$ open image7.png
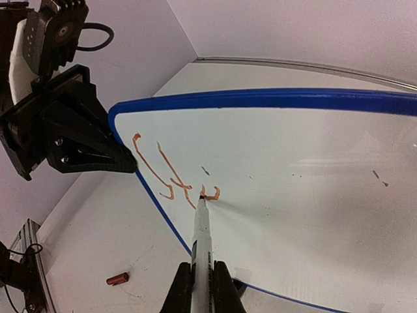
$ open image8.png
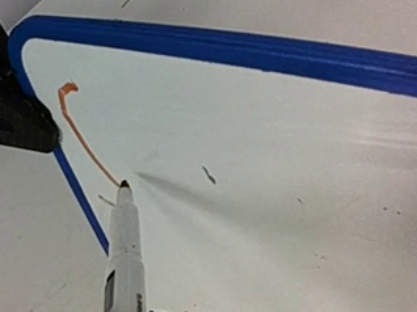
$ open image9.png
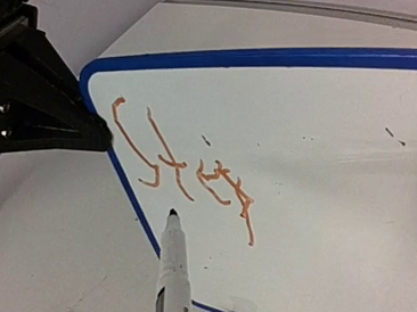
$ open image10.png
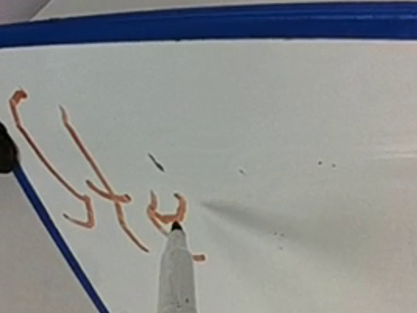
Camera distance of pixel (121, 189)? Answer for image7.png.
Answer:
43.8 cm
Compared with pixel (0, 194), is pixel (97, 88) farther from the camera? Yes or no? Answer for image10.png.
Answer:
No
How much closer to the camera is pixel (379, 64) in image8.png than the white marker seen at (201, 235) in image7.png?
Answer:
3.6 cm
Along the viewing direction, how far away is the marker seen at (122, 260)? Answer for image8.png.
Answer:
11.1 cm
